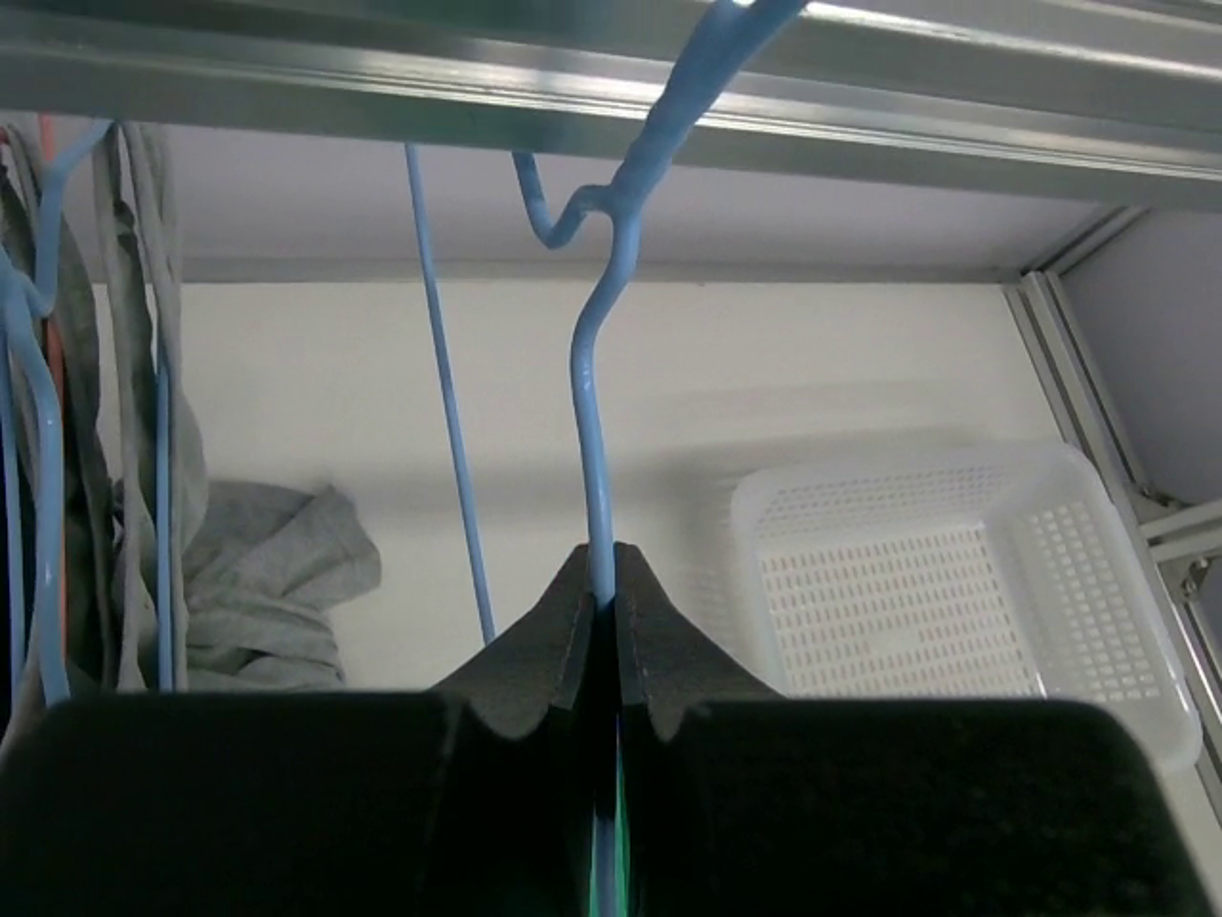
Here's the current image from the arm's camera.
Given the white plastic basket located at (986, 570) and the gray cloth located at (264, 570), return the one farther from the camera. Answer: white plastic basket
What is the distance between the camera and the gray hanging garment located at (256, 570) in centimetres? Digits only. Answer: 49.1
